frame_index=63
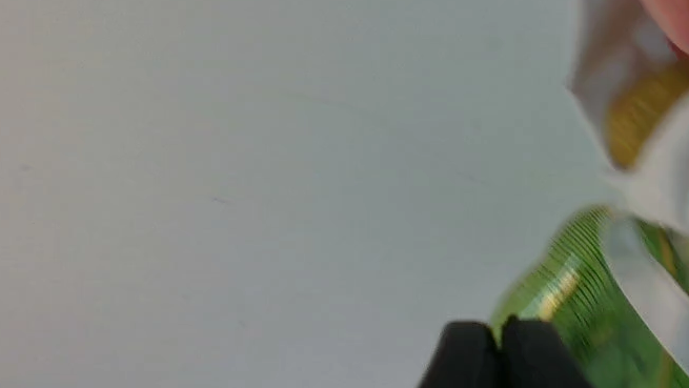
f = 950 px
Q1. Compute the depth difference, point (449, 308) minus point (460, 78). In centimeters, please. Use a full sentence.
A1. The distance from the camera to point (449, 308) exceeds that to point (460, 78) by 13.4 centimetres.

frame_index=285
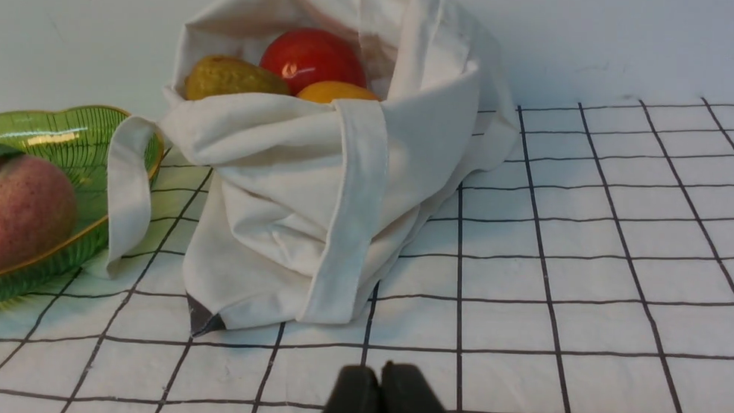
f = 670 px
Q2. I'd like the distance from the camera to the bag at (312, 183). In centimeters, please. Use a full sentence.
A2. In this image, the depth of the bag at (312, 183) is roughly 38.7 centimetres.

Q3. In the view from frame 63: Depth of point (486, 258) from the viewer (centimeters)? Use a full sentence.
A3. The estimated depth of point (486, 258) from the camera is 76.3 centimetres.

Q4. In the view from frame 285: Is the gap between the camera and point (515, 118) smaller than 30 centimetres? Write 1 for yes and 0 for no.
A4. 0

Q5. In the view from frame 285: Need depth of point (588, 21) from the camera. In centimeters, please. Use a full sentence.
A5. The depth of point (588, 21) is 59.0 centimetres.

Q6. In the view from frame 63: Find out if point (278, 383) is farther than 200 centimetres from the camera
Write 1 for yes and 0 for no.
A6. 0

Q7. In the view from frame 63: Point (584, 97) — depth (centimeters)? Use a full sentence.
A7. From where the picture was taken, point (584, 97) is about 52.9 centimetres away.

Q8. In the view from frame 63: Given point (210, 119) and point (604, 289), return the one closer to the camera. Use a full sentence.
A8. Comparing point (210, 119) with point (604, 289), the nearer to the camera is point (604, 289).

